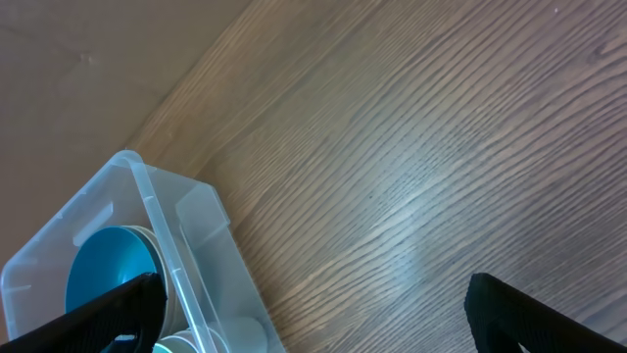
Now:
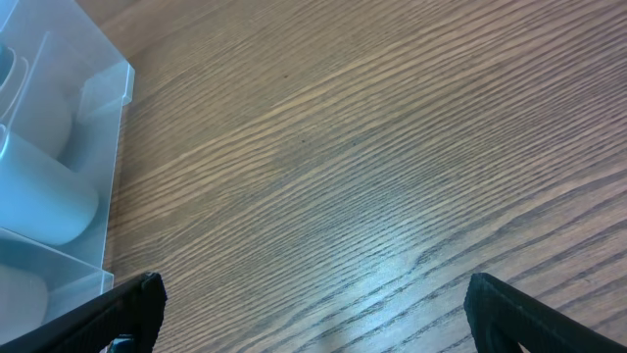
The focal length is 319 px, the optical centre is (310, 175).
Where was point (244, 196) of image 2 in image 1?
[380, 310]
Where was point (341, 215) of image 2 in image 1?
[461, 321]
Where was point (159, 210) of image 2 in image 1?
[313, 324]
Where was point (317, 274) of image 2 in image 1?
out of view
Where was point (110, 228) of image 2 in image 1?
[280, 341]
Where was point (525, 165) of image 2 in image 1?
[587, 276]
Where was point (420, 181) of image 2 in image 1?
hidden
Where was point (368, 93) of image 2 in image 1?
[450, 214]
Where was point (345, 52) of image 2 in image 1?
[416, 169]
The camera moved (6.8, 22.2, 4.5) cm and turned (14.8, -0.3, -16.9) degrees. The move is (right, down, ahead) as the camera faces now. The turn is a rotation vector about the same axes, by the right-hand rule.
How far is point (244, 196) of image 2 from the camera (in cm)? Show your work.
Match in image 1: (380, 310)
Lens distortion: small
With the camera's turn undone = (380, 310) rotated by (-14.8, 0.3, 16.9) degrees = (331, 440)
Disparity in y = 440 - 196 = 244 px
Pixels from centre = 440 - 175 = 265 px
Depth = (focal length · move down - pixels from centre · move ahead) / disparity = (319 · 22.2 - 265 · 4.5) / 244 = (7081.8 - 1192.5) / 244 = 5889.3 / 244 = 24.1 cm
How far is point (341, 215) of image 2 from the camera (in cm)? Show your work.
Match in image 1: (461, 321)
Lens distortion: small
With the camera's turn undone = (461, 321) rotated by (-14.8, 0.3, 16.9) degrees = (421, 486)
Disparity in y = 486 - 215 = 271 px
Pixels from centre = 486 - 175 = 311 px
Depth = (focal length · move down - pixels from centre · move ahead) / disparity = (319 · 22.2 - 311 · 4.5) / 271 = (7081.8 - 1399.5) / 271 = 5682.3 / 271 = 21.0 cm
